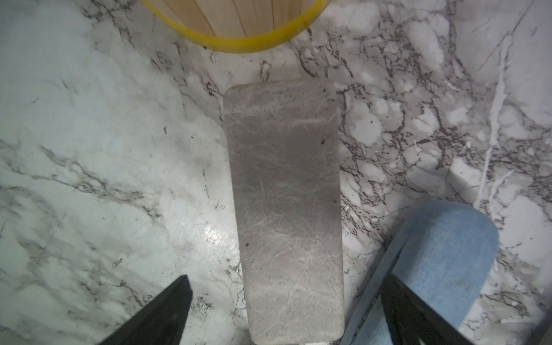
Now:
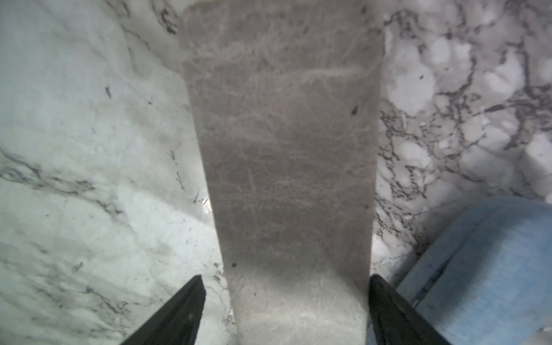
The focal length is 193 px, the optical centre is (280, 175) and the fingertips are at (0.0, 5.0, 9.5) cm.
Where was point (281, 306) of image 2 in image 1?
[279, 279]
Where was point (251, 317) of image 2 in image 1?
[257, 289]
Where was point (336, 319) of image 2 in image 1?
[320, 291]
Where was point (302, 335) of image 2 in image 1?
[295, 305]
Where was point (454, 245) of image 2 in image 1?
[405, 236]
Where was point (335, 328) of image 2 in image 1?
[320, 298]
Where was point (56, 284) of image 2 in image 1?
[97, 278]
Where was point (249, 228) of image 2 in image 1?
[258, 216]
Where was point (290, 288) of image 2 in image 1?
[286, 263]
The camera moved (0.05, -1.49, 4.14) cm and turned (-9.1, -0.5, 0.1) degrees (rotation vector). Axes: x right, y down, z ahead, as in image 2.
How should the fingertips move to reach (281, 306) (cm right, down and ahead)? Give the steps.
Same point in image 1: (279, 279)
Lens distortion: small
Without the rotation = (279, 279) rotated by (9.1, 0.5, -0.1) degrees = (281, 242)
Shift in y = 242 - 306 = -64 px
Pixels from centre = 242 - 175 = 67 px
Depth = (focal length * move down - pixels from centre * move ahead) / shift = (193 * (-1.49) - 67 * 4.14) / (-64) = (-287.57 - 277.38) / (-64) = -564.95 / (-64) = 8.8 cm
Right of the camera: about 0.0 cm
Down from the camera: about 5.6 cm
Offset = (right, down, depth) - fingertips = (0.0, 5.6, 8.8) - (0.0, 5.0, 9.5) = (0.0, 0.6, -0.7) cm
Between the fingers? yes
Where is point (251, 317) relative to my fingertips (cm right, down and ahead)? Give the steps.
Same point in image 1: (257, 289)
Lens distortion: small
Without the rotation = (257, 289) rotated by (9.1, 0.5, -0.1) degrees = (261, 251)
Shift in y = 251 - 317 = -66 px
Pixels from centre = 251 - 175 = 76 px
Depth = (focal length * move down - pixels from centre * move ahead) / shift = (193 * (-1.49) - 76 * 4.14) / (-66) = (-287.57 - 314.64) / (-66) = -602.21 / (-66) = 9.1 cm
Right of the camera: about -1.4 cm
Down from the camera: about 6.3 cm
Offset = (right, down, depth) - fingertips = (-1.4, 6.3, 9.1) - (0.0, 5.0, 9.5) = (-1.4, 1.3, -0.4) cm
Between the fingers? yes
